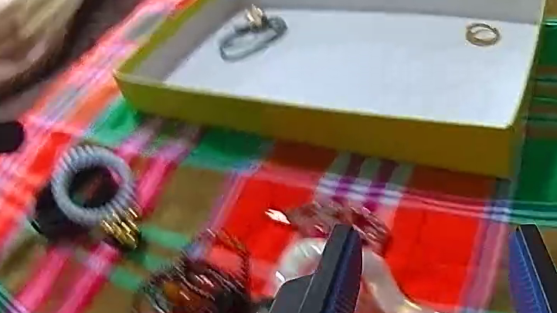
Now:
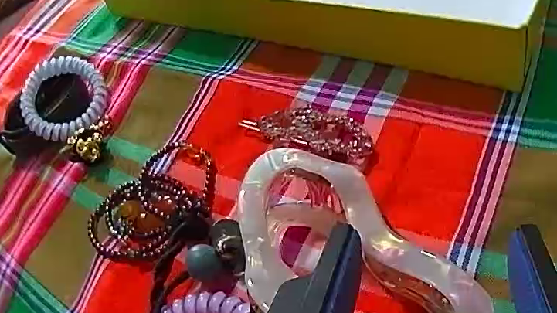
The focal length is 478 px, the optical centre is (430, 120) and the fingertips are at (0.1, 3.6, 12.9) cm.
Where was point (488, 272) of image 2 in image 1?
out of view
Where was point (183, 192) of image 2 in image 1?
[221, 275]
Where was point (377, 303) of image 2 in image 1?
out of view
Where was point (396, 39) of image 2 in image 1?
[399, 139]
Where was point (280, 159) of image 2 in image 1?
[309, 248]
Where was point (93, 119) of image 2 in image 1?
[124, 207]
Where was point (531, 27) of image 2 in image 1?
[515, 124]
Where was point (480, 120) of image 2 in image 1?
[476, 205]
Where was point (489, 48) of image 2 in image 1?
[480, 145]
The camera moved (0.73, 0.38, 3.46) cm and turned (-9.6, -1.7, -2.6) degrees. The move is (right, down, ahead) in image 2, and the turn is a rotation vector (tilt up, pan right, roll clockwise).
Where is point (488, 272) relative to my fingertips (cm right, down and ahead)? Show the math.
Same point in image 1: out of view, so can't triangulate
Estimated depth ≈ 14.6 cm
Right of the camera ≈ 1.9 cm
Down from the camera ≈ 4.8 cm
From the fingertips = (right, down, depth) - fingertips = (1.9, 4.8, 14.6) - (0.1, 3.6, 12.9) = (1.8, 1.2, 1.7) cm
Would closing now pinch that exact spot? maybe
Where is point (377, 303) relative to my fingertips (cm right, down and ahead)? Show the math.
Same point in image 1: out of view, so can't triangulate
Estimated depth ≈ 14.3 cm
Right of the camera ≈ -1.7 cm
Down from the camera ≈ 5.8 cm
From the fingertips = (right, down, depth) - fingertips = (-1.7, 5.8, 14.3) - (0.1, 3.6, 12.9) = (-1.8, 2.2, 1.4) cm
Would closing now pinch that exact spot? no
